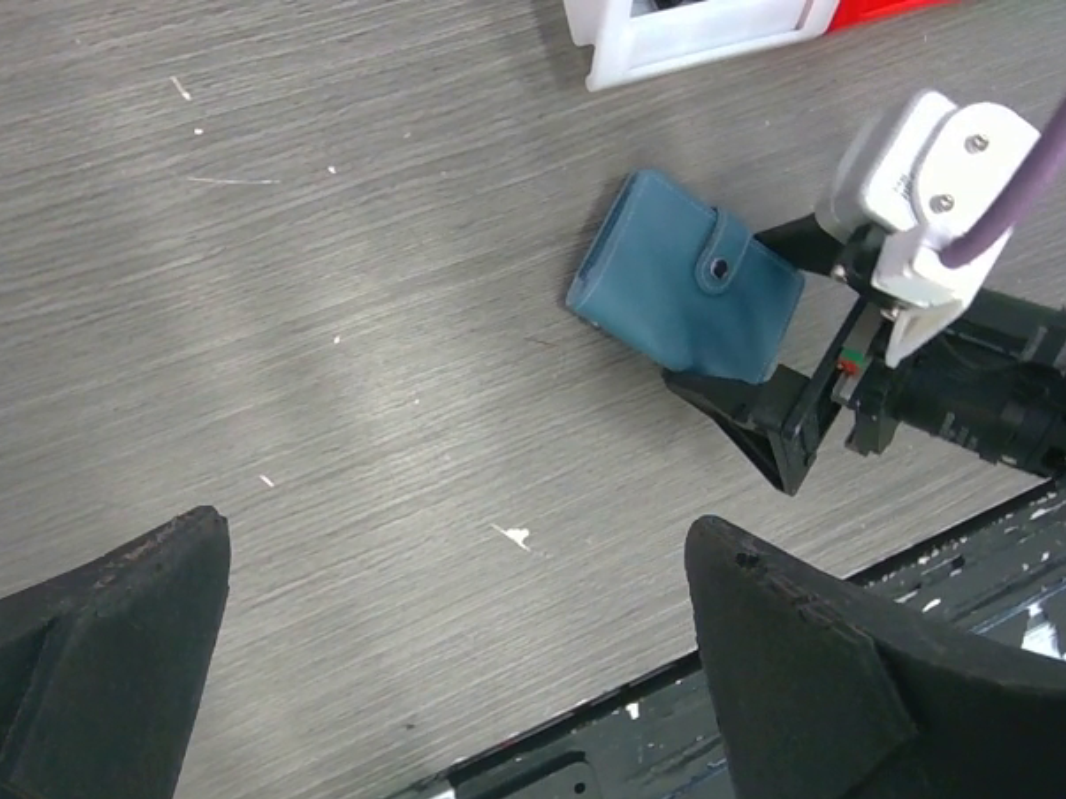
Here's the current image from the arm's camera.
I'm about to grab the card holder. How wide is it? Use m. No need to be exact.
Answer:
0.08 m.
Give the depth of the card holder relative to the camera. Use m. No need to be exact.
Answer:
0.35 m.
